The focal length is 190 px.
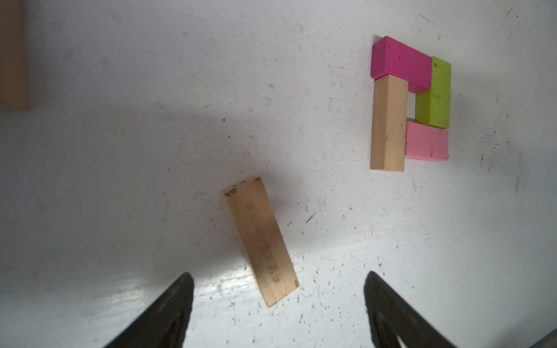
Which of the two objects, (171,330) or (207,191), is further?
(207,191)

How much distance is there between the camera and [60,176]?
0.322ft

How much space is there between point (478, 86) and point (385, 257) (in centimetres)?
23.3

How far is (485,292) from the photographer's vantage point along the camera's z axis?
24.5cm

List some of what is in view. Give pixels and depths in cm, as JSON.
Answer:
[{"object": "loose tan block", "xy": [260, 241], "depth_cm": 12.0}]

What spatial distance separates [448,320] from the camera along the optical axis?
21.7cm

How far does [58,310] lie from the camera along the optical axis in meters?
0.098

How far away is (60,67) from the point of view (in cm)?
9.8

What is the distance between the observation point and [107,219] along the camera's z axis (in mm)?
105

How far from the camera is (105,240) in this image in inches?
4.13

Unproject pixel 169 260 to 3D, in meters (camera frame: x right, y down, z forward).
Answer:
(-0.064, 0.050, 0.116)

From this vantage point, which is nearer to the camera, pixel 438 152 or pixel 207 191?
pixel 207 191

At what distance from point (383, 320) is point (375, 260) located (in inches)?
4.28

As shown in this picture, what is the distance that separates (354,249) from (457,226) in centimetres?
15.1

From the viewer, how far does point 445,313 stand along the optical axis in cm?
21.5

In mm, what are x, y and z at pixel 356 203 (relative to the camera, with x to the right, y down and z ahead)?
(68, 27, 168)

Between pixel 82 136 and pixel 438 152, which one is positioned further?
pixel 438 152

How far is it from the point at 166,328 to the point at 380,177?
0.587 ft
